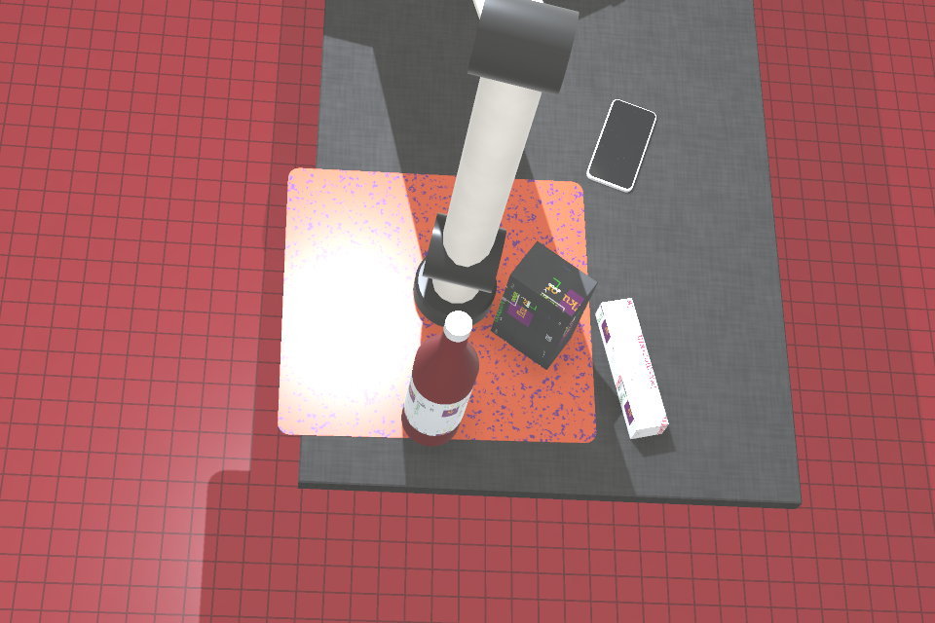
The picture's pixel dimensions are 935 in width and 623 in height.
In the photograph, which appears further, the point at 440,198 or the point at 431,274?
the point at 440,198

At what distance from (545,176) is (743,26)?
0.420 metres

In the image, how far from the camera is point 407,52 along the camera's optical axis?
2.061 meters

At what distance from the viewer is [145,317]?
282.1 cm

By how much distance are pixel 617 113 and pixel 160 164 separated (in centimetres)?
125.2

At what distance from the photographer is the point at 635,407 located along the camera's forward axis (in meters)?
1.833

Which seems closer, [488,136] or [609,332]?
[488,136]

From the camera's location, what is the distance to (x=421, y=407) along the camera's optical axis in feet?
5.609

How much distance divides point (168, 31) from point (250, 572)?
1.215m

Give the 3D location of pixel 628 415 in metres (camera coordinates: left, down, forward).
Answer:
(-0.209, 0.134, 1.846)

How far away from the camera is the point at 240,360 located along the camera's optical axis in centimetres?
280.8

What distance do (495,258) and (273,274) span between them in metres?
1.212

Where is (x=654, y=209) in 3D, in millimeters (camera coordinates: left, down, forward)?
(-264, -143, 2004)

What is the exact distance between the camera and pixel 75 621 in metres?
2.562

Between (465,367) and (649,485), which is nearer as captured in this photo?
(465,367)

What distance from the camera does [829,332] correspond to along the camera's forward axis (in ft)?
9.849

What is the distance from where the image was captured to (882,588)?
2.781m

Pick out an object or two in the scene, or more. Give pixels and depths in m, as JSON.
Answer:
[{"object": "bottle", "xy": [440, 383], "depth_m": 1.636}]
